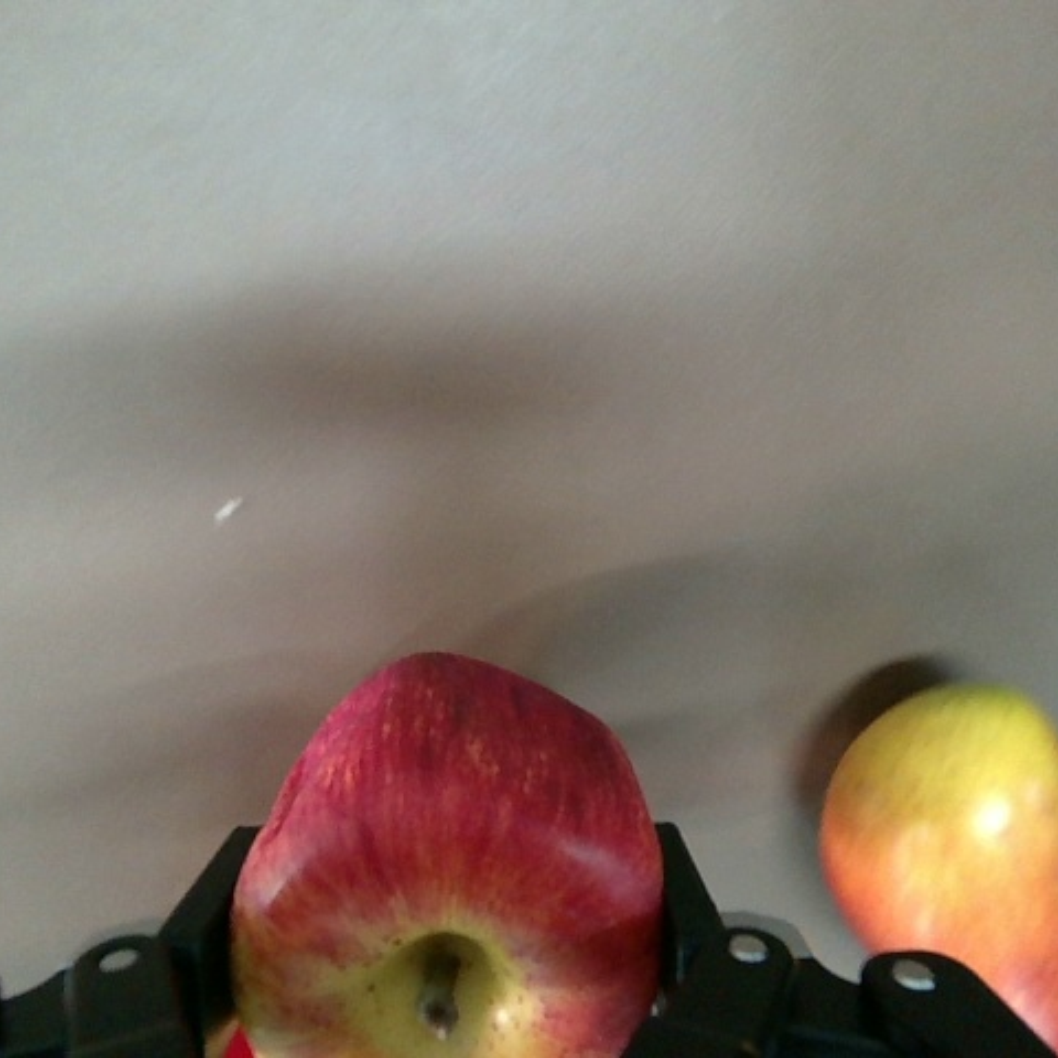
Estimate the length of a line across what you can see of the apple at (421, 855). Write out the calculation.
Real size: about 6.1 cm
Edges: (247, 855), (660, 855)
Size in the image = 660 - 247 = 413 px
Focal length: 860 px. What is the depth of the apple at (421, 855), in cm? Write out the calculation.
Distance = focal length * real size / size in the image = 860 * 6.1 / 413 = 12.7 cm
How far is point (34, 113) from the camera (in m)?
0.140
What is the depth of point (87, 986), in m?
0.105
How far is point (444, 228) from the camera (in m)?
0.154
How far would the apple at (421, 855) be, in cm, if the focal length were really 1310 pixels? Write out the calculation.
Distance = focal length * real size / size in the image = 1310 * 6.1 / 413 = 19.3 cm
